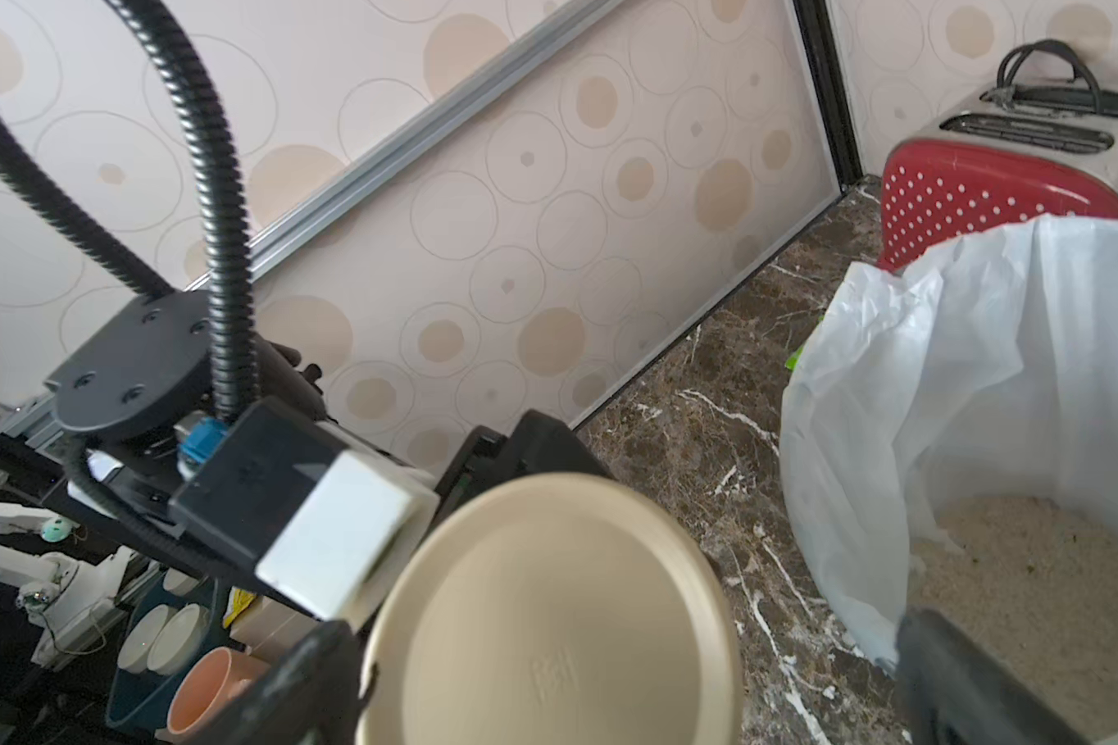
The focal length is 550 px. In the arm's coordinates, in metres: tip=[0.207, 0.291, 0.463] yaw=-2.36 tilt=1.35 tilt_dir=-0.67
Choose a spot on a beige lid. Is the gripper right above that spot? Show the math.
Beige lid: at (552, 656)
Going straight down, the gripper lands at: (693, 700)
Gap right in the picture: about -0.026 m
Gap up in the picture: about 0.008 m
Picture right, in the arm's axes = (cos(yaw), sin(yaw)) = (cos(-2.36), sin(-2.36)) = (-0.710, -0.704)
Picture up, in the arm's axes = (-sin(yaw), cos(yaw)) = (0.704, -0.710)
Move = gap right * picture right + gap up * picture up = -0.026 * (-0.710, -0.704) + 0.008 * (0.704, -0.710) = (0.024, 0.013) m
Goal = tip + move = (0.207, 0.291) + (0.024, 0.013) = (0.231, 0.304) m
Distance to move = sqrt(0.024^2 + 0.013^2) = 0.027 m
Lined up (within 0.02 m)? 0.027 >= 0.02, so no
